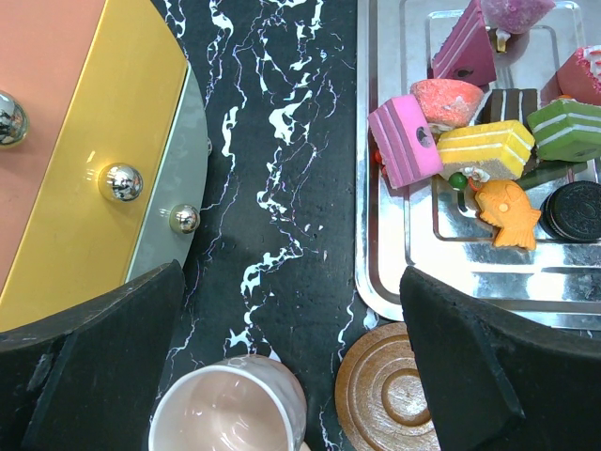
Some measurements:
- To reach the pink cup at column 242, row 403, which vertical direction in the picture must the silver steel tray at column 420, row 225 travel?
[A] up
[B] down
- [B]
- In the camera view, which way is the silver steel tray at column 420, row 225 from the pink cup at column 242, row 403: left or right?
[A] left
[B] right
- [B]
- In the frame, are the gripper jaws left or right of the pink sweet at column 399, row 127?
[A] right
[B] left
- [B]
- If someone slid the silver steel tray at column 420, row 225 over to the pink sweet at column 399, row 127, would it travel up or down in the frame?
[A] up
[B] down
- [A]
